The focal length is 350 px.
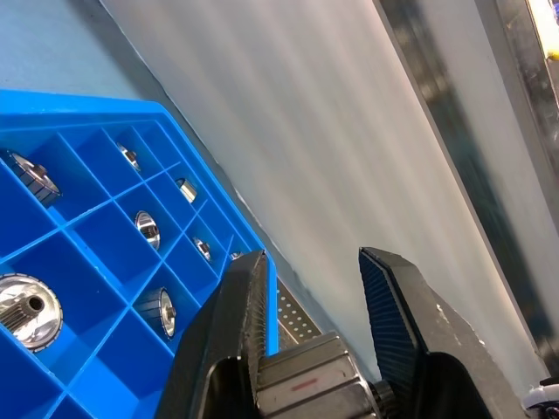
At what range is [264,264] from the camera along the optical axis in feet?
0.33

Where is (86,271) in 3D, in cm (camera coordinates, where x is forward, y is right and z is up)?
(18.8, -10.7, -3.3)

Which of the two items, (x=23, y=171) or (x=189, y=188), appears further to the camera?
(x=189, y=188)

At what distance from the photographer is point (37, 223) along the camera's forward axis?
0.17 m

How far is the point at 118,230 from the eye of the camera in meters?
0.23

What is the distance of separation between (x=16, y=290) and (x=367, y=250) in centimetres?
16.5

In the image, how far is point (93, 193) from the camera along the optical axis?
22.6cm

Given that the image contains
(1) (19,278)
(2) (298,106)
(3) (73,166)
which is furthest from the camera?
(2) (298,106)

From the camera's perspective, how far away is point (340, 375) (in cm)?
7.3

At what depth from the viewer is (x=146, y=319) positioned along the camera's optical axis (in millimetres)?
238

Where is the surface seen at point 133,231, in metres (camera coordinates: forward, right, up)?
(0.236, -0.101, -0.014)

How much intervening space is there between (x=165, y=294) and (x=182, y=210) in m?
0.09

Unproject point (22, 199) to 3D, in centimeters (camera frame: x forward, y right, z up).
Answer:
(17.1, -13.0, 0.6)

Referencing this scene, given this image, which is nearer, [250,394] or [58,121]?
[250,394]

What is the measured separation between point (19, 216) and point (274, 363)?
0.17 m

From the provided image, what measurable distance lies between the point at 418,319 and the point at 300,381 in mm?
28

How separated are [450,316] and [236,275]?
0.155ft

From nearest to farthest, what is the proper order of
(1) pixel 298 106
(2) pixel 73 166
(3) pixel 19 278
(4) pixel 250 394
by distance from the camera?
(4) pixel 250 394, (3) pixel 19 278, (2) pixel 73 166, (1) pixel 298 106

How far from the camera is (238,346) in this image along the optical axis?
64mm

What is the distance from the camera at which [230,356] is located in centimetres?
6.2

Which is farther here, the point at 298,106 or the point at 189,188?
the point at 298,106

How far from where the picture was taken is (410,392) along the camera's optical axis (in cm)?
6.4

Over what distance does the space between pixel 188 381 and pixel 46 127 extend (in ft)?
0.62
